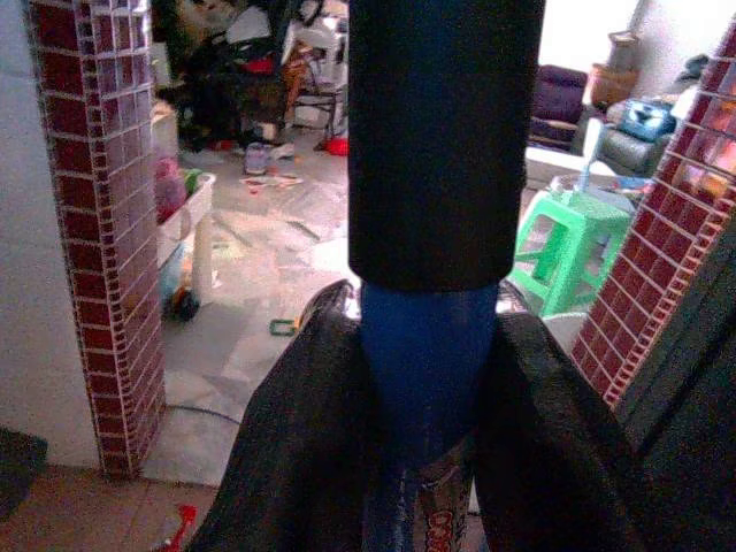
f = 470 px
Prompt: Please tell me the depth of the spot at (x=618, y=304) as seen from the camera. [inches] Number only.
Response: 34.8

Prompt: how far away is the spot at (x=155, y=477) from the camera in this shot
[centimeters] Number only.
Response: 92.6

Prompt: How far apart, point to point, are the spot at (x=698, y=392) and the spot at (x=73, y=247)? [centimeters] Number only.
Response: 102.8

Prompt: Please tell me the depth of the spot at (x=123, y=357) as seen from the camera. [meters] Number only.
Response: 0.776

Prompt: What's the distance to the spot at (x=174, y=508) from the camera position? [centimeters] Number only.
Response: 88.2

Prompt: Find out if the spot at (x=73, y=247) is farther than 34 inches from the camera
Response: nope

